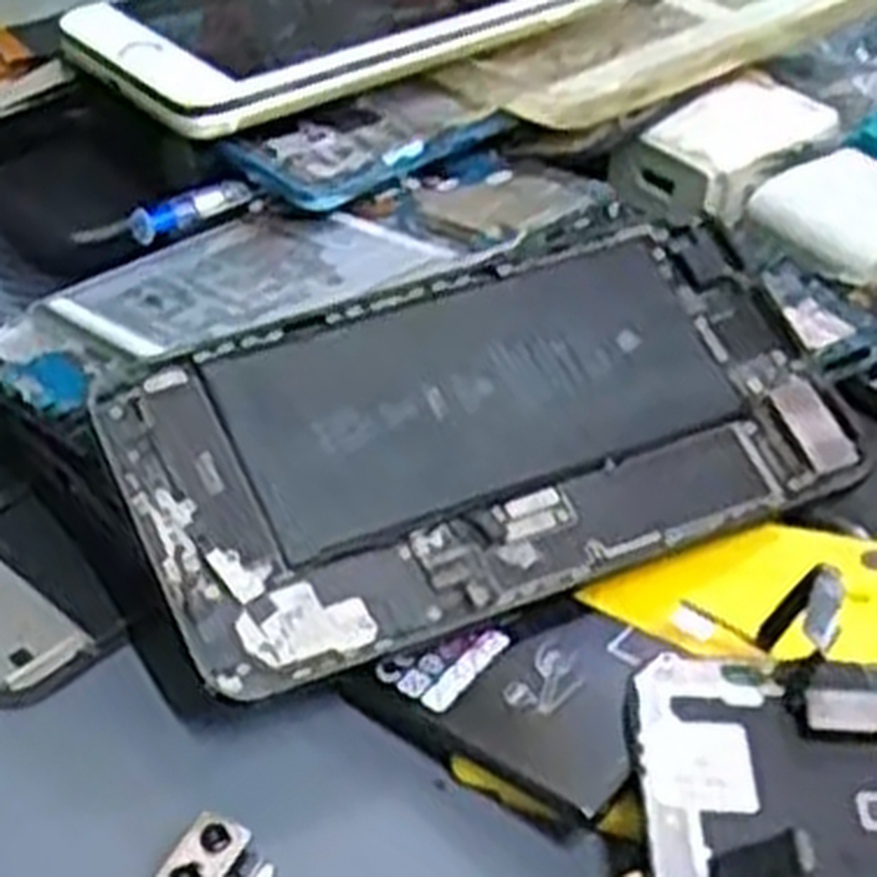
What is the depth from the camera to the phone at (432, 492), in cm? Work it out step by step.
Edges: (145, 560), (786, 332)
Physical size parallel to the image plane ≈ 14.2 cm
Size in the image = sqrt((786 - 145)^2 + (560 - 332)^2) = 680 px
Focal length ≈ 1570 px
Depth = focal length * physical size / size in the image = 1570 * 14.2 / 680 = 32.8 cm
